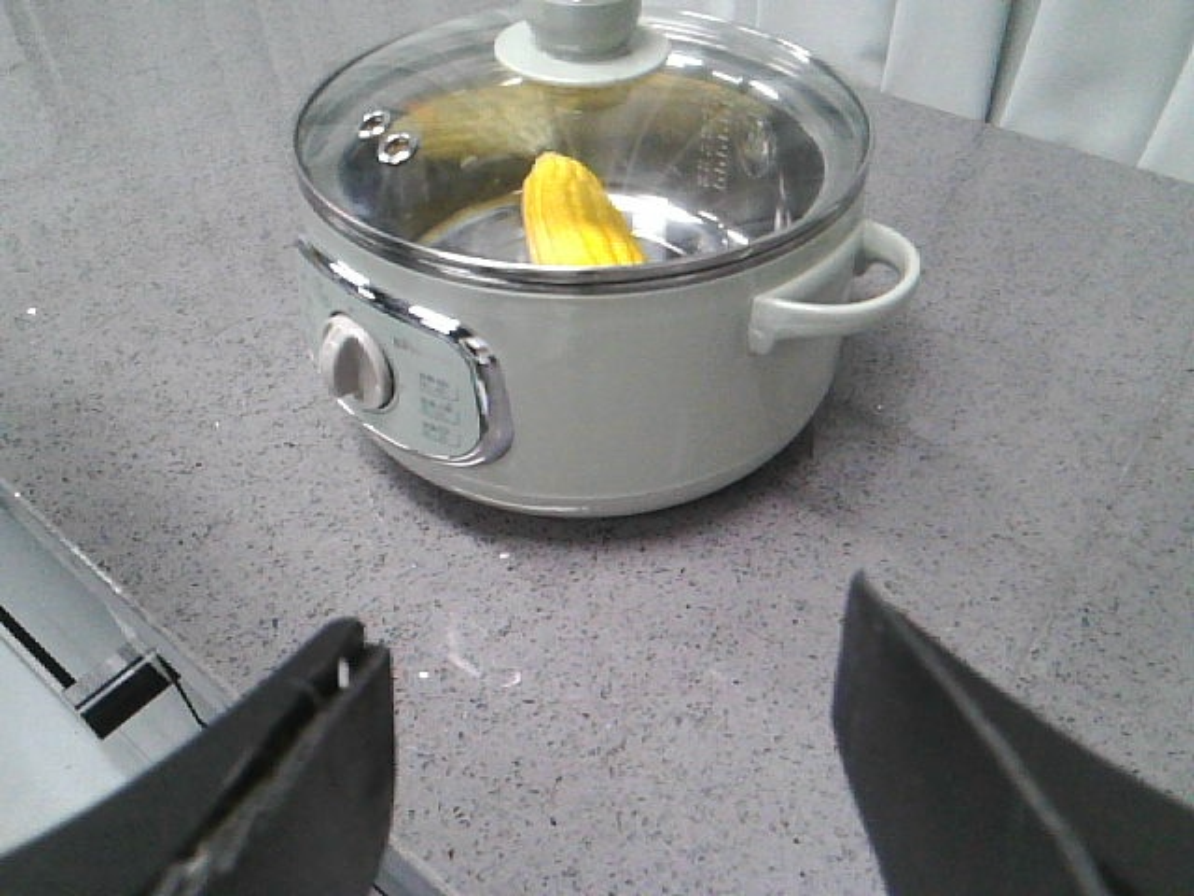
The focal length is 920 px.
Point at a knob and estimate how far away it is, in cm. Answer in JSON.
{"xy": [355, 368], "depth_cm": 35.4}
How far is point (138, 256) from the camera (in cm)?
56.0
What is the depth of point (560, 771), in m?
0.326
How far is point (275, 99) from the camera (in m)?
0.715
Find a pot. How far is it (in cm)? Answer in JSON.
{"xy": [607, 391], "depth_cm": 33.2}
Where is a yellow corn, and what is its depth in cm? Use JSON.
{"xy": [573, 224], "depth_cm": 41.5}
